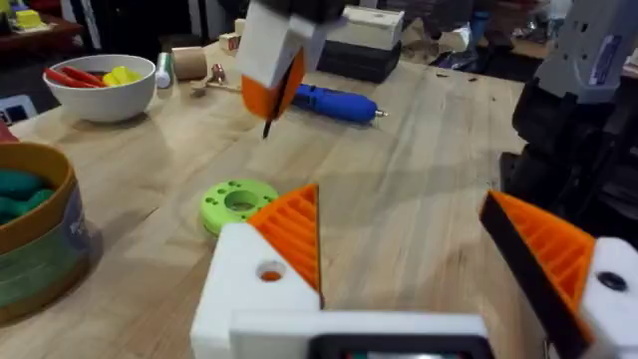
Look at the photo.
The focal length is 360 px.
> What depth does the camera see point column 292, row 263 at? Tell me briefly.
Maybe 13.9 cm.
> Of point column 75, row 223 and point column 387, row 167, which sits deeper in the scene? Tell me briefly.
Point column 387, row 167 is further away.
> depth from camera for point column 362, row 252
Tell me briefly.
It's about 38.6 cm away.
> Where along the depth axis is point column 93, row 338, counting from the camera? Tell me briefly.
Roughly 29.0 cm.
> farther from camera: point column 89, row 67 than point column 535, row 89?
Yes.
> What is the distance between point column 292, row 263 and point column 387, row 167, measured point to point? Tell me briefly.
About 40.5 cm apart.
